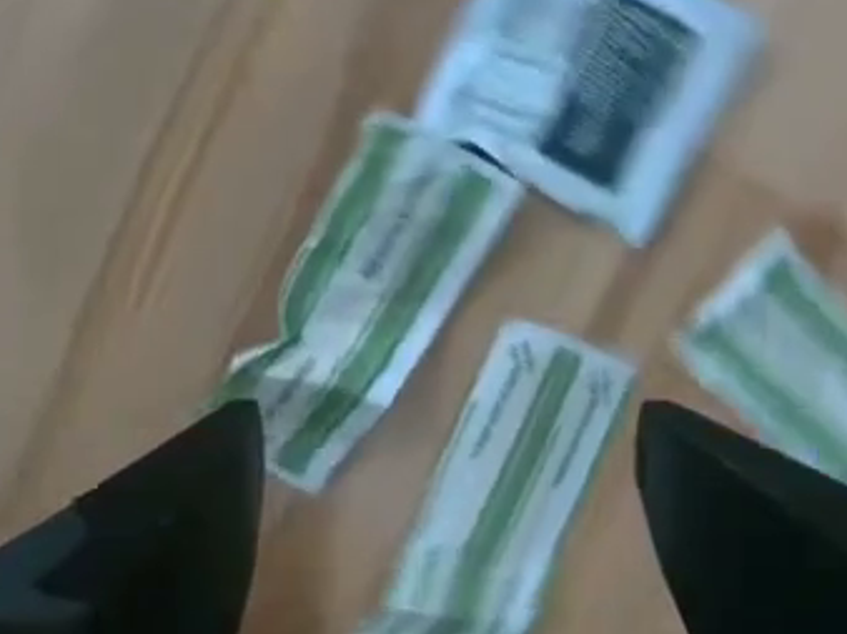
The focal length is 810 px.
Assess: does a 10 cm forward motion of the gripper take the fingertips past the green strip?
yes
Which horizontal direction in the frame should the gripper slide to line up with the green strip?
right
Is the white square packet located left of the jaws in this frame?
no
